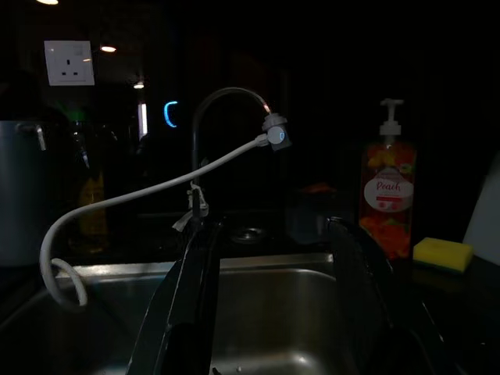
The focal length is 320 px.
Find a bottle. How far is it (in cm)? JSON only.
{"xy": [387, 175], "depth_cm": 56.1}
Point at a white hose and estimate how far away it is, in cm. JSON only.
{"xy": [261, 141], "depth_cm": 53.5}
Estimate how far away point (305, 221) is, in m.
0.654
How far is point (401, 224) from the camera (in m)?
0.564
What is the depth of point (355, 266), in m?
0.082
